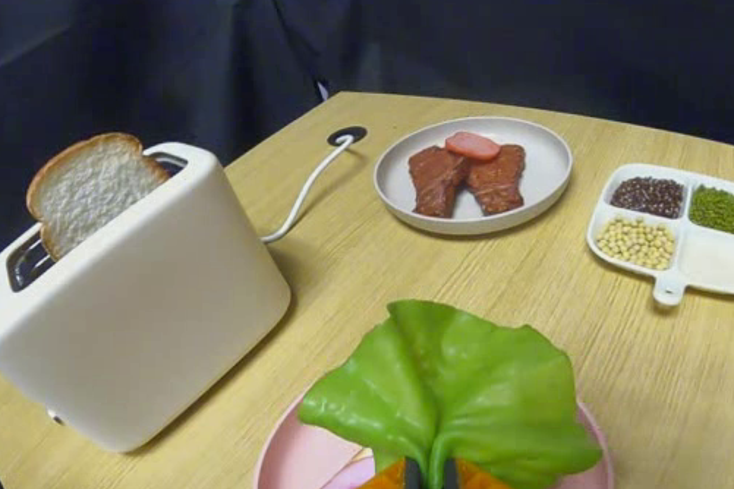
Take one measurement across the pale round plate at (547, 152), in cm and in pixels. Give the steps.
Physical size ≈ 21.3 cm
Edge pixels: (377, 189), (572, 162)
Apparent size = √((572 − 377)² + (189 − 162)²) = 197 px
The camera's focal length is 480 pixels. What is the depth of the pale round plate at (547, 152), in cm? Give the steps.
Depth = focal length × physical size ÷ apparent size = 480 × 21.3 ÷ 197 = 51.9 cm
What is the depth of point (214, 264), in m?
0.311
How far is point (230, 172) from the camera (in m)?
0.655
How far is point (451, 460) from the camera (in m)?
0.132
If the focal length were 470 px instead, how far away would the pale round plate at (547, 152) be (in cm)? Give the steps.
Depth = focal length × physical size ÷ apparent size = 470 × 21.3 ÷ 197 = 50.8 cm
